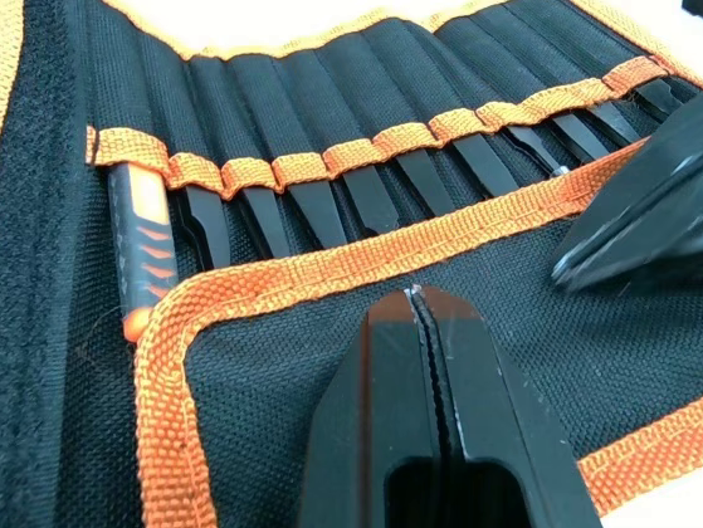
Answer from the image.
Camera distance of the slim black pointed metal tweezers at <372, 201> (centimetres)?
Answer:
about 12.0 centimetres
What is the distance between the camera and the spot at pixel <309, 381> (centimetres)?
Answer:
about 9.0 centimetres
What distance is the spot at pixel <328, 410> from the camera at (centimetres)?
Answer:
about 6.6 centimetres
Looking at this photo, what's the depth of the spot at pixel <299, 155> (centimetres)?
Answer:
about 12.8 centimetres
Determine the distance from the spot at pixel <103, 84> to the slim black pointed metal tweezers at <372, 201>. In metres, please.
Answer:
about 0.071 metres
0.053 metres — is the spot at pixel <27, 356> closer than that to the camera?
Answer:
nope
